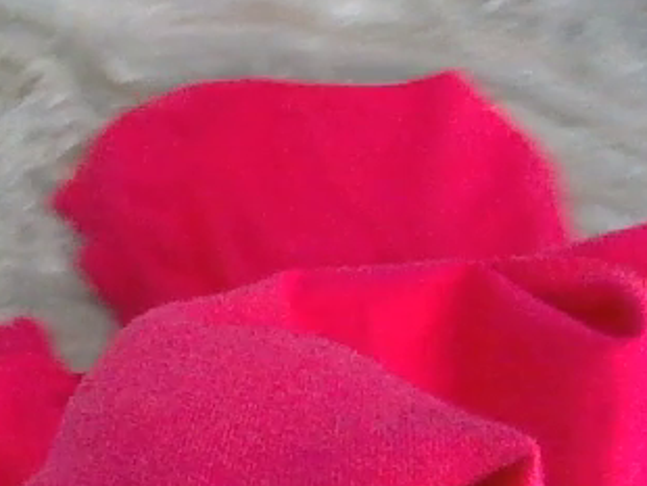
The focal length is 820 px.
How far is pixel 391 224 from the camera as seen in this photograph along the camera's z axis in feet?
1.284

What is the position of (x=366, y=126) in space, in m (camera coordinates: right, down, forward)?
(0.021, -0.059, 0.412)

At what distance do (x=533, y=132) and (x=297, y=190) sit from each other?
0.187m

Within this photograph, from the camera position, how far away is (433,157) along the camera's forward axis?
416mm

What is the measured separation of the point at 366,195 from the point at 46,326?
15.8 cm

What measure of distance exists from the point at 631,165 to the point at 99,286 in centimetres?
34.5

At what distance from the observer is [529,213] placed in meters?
0.421

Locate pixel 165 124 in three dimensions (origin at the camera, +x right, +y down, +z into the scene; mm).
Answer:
(-74, -55, 375)

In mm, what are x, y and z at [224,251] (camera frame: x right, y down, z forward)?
(-43, 3, 356)

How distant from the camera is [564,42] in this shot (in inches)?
21.62

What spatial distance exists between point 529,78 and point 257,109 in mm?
209

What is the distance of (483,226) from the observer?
1.344ft

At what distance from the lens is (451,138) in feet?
1.392

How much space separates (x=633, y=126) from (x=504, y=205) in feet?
0.575

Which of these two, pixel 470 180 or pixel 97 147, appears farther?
pixel 470 180

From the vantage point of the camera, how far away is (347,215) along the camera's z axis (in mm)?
385

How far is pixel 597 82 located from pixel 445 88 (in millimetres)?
160

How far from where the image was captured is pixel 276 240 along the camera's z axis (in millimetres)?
367

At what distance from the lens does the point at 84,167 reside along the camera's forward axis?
1.193 feet
